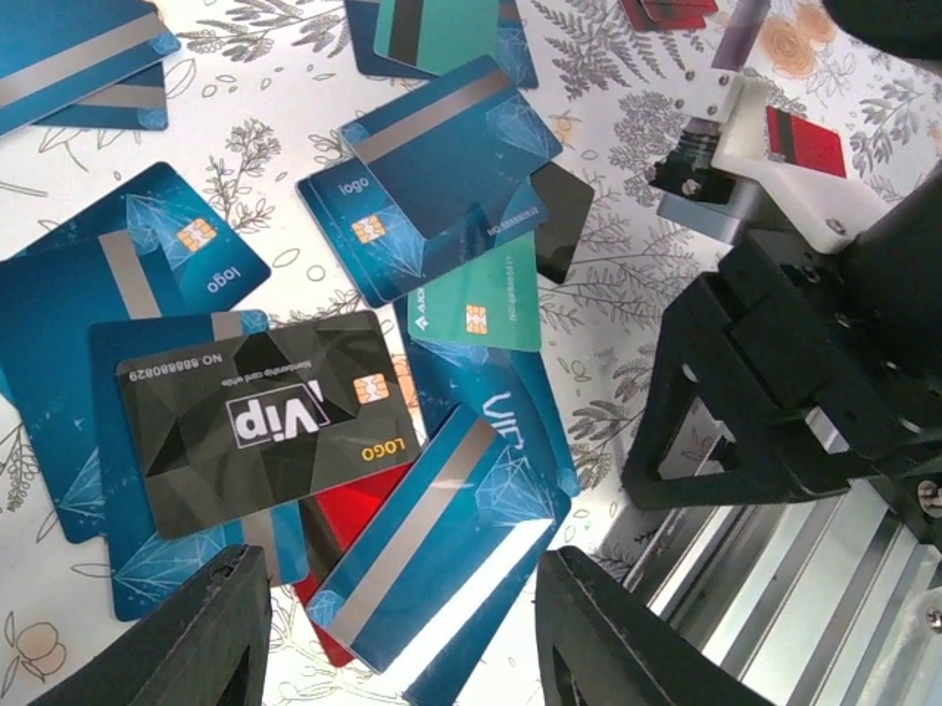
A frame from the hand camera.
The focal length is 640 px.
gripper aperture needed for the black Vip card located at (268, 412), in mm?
54 mm.
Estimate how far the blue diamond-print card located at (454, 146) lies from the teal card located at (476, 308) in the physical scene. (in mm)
68 mm.
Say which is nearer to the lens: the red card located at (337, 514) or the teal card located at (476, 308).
The red card.
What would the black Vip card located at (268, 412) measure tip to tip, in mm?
85 mm.
